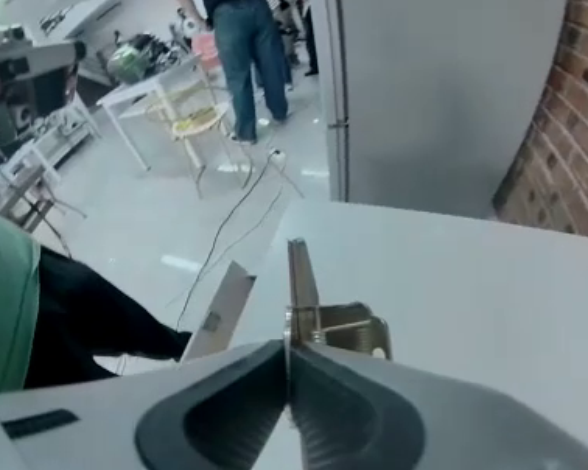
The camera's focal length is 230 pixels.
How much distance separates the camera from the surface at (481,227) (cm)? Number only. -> 28.0
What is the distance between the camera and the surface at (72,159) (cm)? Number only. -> 297.8
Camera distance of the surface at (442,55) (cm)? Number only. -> 38.5
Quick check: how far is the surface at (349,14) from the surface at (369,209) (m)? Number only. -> 0.423
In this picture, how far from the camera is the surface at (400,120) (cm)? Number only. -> 54.3
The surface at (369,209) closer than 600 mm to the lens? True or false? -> True.
